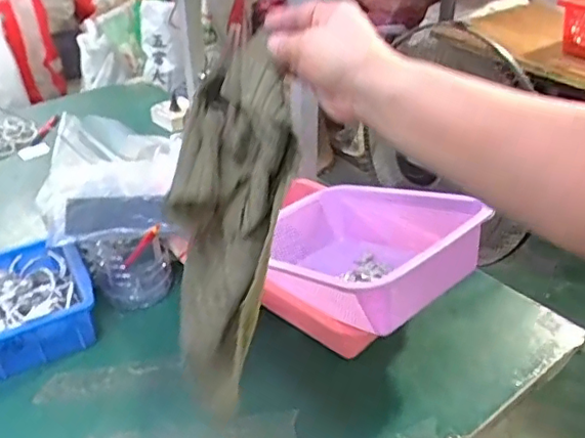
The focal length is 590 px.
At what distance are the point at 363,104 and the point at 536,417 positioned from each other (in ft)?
4.394

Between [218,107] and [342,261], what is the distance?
0.429 metres

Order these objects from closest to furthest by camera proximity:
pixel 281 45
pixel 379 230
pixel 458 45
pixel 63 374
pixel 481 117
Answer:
pixel 481 117, pixel 281 45, pixel 63 374, pixel 379 230, pixel 458 45

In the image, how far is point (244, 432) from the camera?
631 millimetres

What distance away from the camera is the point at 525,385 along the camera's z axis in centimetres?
68.7

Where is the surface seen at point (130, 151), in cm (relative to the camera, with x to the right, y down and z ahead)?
(-24.5, -10.2, 90.2)

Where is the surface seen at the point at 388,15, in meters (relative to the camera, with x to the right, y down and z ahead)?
(0.321, -0.677, 1.979)

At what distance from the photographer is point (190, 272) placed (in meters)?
0.513

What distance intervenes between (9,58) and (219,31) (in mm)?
875

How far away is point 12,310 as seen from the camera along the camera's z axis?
0.715 meters

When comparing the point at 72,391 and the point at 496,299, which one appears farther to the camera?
the point at 496,299

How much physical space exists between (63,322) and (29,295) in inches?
2.62

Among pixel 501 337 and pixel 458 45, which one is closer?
pixel 501 337

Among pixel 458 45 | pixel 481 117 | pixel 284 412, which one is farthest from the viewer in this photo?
pixel 458 45

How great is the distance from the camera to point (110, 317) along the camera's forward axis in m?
0.785

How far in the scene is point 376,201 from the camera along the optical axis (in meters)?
0.812

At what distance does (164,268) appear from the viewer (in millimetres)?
831

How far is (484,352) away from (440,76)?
446mm

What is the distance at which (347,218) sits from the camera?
0.849 metres

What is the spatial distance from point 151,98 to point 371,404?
0.956m

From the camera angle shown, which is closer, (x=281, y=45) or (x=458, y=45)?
(x=281, y=45)

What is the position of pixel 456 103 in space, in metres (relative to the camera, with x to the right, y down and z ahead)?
(0.101, -0.071, 0.368)

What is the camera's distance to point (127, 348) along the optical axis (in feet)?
2.579
